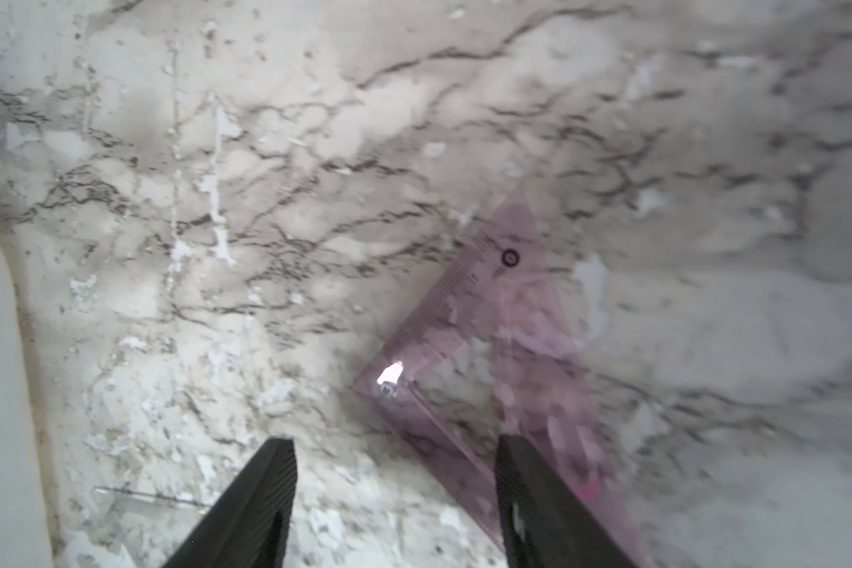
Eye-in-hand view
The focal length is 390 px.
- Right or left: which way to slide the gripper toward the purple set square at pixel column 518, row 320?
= right
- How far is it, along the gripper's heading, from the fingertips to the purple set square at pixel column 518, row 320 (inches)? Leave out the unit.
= 0.6
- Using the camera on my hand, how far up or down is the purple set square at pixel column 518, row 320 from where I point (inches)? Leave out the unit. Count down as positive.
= -1.2
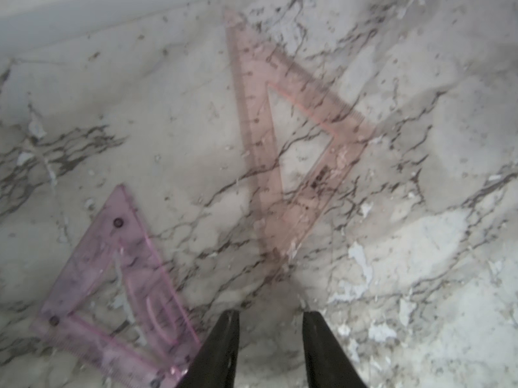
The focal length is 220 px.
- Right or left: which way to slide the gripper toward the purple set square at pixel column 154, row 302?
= left
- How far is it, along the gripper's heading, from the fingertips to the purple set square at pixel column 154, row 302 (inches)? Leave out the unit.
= 0.2
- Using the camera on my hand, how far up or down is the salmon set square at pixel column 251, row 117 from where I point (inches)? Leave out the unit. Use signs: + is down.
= -2.9
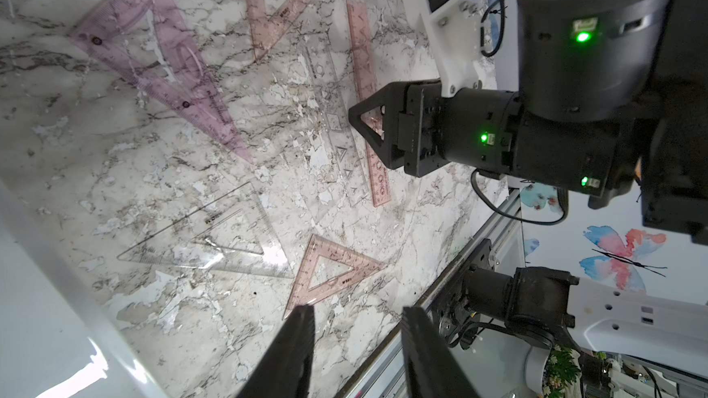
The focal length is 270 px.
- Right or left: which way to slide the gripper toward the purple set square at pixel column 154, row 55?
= left
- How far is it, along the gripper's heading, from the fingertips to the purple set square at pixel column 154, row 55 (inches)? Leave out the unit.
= 4.7
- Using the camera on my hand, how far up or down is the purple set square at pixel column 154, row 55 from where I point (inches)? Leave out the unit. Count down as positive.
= -2.7
